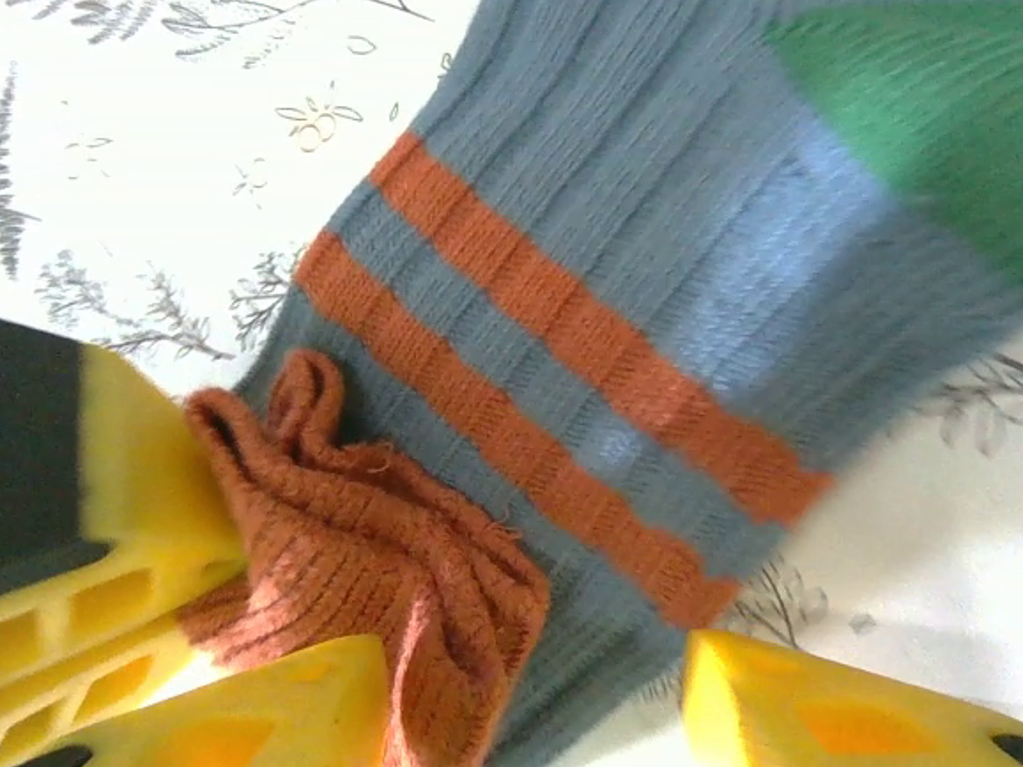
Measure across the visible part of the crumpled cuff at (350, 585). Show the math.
True span ≈ 6.2 cm
Edges: (202, 440), (495, 728)
Apparent span = √((495 − 202)² + (728 − 440)²) = 411 px
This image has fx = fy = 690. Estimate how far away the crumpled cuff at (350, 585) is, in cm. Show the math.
Distance = focal length × true span ÷ apparent span = 690 × 6.2 ÷ 411 = 10.4 cm
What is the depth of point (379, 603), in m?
0.101
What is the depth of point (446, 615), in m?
0.102
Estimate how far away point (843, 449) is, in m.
0.096
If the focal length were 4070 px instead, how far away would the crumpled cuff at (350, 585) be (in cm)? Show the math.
Distance = focal length × true span ÷ apparent span = 4070 × 6.2 ÷ 411 = 61.4 cm
